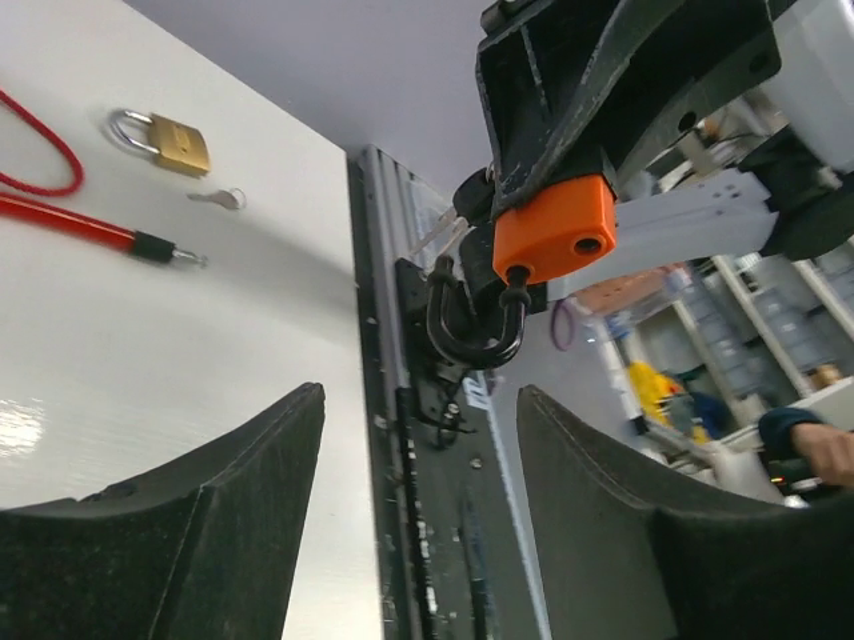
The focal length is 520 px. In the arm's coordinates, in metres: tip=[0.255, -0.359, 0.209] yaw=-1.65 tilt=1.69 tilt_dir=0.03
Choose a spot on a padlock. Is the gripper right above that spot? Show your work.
Padlock: pixel (176, 146)
Spot straight below the gripper: (151, 596)
Offset right in the picture ≈ -0.115 m, after correcting for the viewing angle (in raw pixels, the point is right of the landing spot)
Offset up in the picture ≈ 0.298 m
Picture right, in the arm's axes = (cos(yaw), sin(yaw)) = (cos(-1.65), sin(-1.65)) = (-0.079, -0.997)
Picture up, in the arm's axes = (-sin(yaw), cos(yaw)) = (0.997, -0.079)
Move = offset right * picture right + offset up * picture up = -0.115 * (-0.079, -0.997) + 0.298 * (0.997, -0.079) = (0.306, 0.091) m
Goal = tip + move = (0.255, -0.359) + (0.306, 0.091) = (0.561, -0.268) m
Length of the move = sqrt(0.306^2 + 0.091^2) = 0.319 m
Lined up (within 0.02 m)? 0.319 >= 0.02, so no
